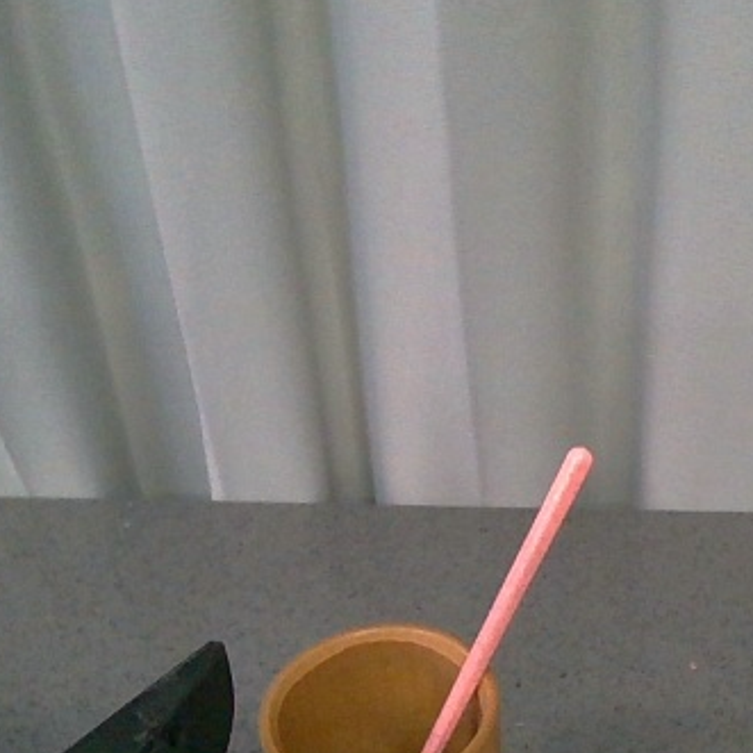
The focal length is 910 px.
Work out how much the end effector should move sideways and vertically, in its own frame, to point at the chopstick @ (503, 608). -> 12 millimeters left and 126 millimeters down
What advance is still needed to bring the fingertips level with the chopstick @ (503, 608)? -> about 166 millimeters
